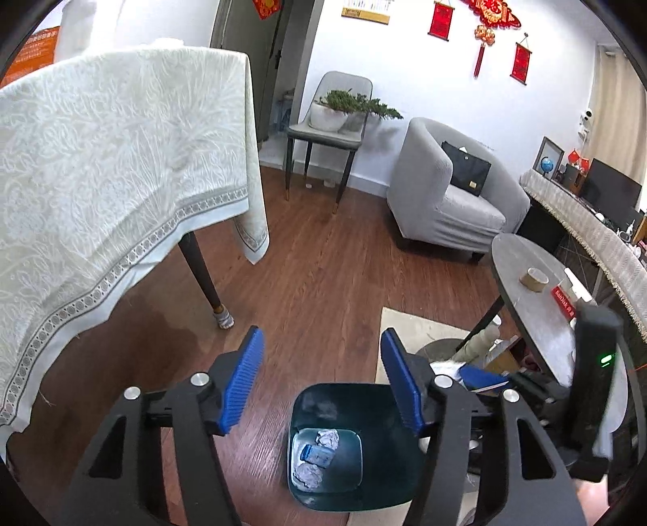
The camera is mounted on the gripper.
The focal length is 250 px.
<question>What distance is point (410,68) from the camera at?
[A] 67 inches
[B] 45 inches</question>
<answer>B</answer>
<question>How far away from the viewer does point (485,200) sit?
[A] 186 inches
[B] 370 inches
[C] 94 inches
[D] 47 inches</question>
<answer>D</answer>
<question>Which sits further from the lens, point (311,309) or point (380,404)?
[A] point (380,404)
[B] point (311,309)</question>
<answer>B</answer>
